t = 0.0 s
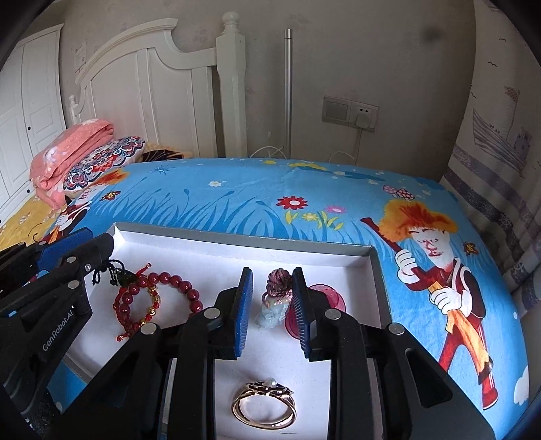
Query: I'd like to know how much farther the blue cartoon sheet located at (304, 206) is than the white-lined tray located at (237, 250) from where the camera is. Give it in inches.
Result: 3.2 in
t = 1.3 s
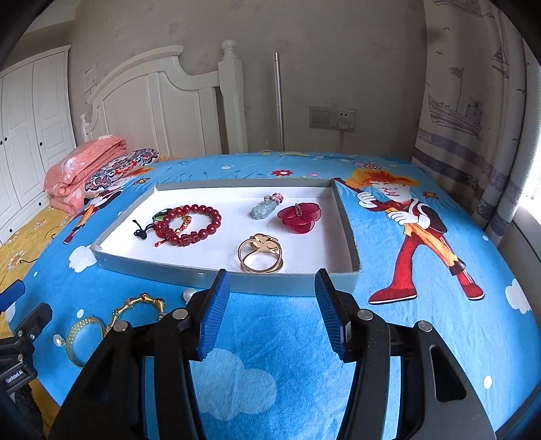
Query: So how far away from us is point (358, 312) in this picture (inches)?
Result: 2.7 in
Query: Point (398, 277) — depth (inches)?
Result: 6.8 in
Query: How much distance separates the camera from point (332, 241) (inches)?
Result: 8.5 in
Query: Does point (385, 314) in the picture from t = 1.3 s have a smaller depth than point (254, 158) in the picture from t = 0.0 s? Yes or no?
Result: Yes
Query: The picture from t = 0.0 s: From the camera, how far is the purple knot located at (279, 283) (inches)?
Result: 4.5 in
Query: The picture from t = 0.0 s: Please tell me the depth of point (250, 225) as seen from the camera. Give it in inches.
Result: 9.7 in
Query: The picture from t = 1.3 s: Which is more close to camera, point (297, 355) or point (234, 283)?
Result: Point (297, 355)
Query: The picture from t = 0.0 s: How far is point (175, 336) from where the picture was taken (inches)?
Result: 2.4 in
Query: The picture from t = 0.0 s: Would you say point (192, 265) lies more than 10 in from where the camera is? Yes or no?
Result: No
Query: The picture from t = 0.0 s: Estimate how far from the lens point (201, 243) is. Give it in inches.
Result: 7.8 in
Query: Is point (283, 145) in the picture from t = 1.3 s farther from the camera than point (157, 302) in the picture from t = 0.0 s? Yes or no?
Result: Yes
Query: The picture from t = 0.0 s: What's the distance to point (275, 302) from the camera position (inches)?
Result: 4.6 in
